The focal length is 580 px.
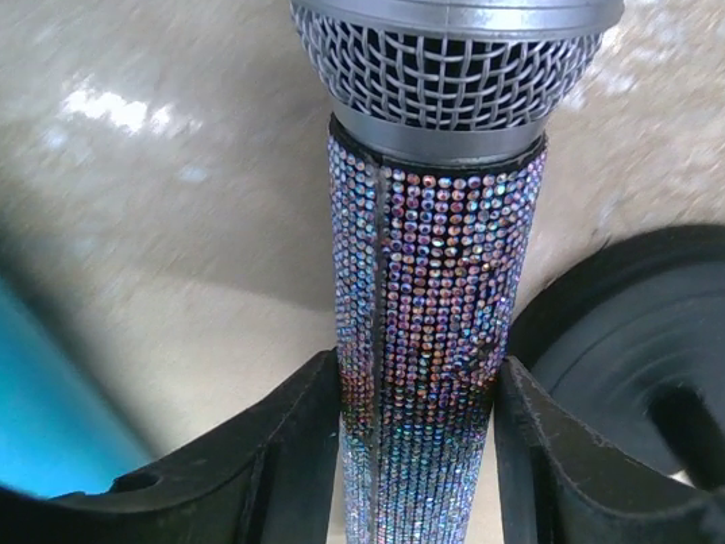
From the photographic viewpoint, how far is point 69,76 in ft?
0.404

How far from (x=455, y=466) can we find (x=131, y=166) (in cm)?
10.1

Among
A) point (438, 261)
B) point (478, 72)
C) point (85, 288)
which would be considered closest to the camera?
point (478, 72)

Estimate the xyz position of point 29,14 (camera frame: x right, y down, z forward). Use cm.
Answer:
(-6.1, -4.8, 11.6)

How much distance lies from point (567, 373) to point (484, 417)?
44 mm

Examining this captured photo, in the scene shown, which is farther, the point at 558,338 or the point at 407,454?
the point at 558,338

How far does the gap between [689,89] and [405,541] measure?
137 mm

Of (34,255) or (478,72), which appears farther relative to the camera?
(34,255)

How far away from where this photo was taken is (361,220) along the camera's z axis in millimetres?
102

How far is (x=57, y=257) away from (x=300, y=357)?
0.066 m

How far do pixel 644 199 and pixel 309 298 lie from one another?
0.095m

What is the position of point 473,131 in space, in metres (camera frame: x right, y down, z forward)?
(0.017, -0.021, 0.086)

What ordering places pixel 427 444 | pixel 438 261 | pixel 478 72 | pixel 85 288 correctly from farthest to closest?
pixel 85 288 → pixel 427 444 → pixel 438 261 → pixel 478 72

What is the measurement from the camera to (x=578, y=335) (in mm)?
156

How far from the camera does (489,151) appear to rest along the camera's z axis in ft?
0.295

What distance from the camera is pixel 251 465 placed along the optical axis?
82mm

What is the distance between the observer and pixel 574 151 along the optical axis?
139mm

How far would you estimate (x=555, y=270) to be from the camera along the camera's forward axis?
0.530ft

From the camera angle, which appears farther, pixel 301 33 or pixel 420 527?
pixel 420 527

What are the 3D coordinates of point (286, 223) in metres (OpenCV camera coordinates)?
(-0.018, -0.012, 0.146)

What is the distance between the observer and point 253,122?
131 mm

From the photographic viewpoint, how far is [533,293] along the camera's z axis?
166 mm

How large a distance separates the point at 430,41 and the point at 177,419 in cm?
14.6
